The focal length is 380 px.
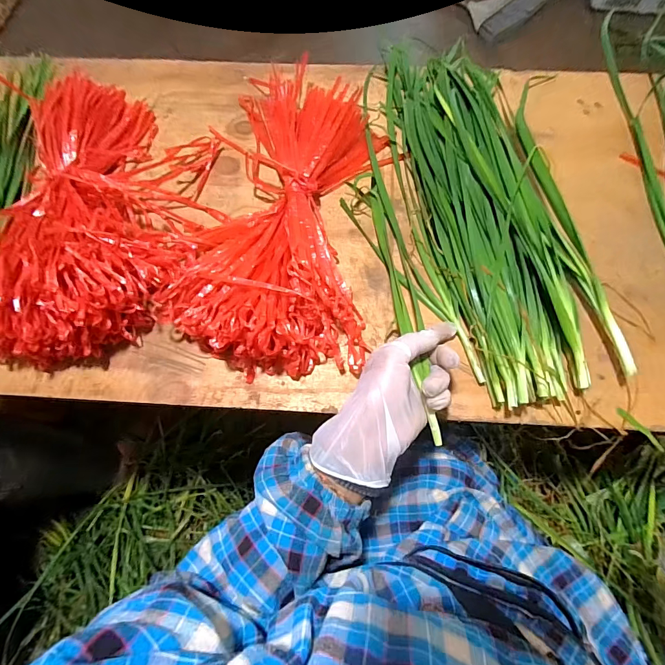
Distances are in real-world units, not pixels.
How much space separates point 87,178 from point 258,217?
16.5 cm

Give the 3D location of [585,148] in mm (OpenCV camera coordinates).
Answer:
(307, -223, 460)

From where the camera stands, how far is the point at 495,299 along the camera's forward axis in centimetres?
35.0

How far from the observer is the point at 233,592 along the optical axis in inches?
10.48

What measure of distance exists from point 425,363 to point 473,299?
84 millimetres

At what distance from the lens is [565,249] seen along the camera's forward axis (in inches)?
14.66

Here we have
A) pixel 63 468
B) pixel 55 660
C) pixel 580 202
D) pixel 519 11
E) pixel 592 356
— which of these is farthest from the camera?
pixel 519 11

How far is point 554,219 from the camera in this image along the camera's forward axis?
0.379 m

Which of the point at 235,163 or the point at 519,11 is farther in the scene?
the point at 519,11

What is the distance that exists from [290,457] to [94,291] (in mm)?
225

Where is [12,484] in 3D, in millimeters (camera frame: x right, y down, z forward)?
(-520, 246, 617)

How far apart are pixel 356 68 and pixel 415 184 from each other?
195mm

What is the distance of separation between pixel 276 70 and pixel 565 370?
1.532ft

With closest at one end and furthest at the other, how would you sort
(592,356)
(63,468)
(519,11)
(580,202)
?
(592,356) < (580,202) < (63,468) < (519,11)

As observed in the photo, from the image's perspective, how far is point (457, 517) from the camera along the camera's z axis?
378 millimetres

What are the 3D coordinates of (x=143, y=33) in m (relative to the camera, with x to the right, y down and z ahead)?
(-0.731, -1.154, 1.469)

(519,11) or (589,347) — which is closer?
(589,347)

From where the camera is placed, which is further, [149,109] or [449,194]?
[149,109]

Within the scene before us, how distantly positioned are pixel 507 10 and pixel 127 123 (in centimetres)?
149.9

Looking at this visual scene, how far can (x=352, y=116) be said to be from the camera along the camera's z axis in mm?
440

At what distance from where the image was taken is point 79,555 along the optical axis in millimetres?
748

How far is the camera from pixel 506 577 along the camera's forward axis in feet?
1.088

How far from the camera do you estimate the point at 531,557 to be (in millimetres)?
367
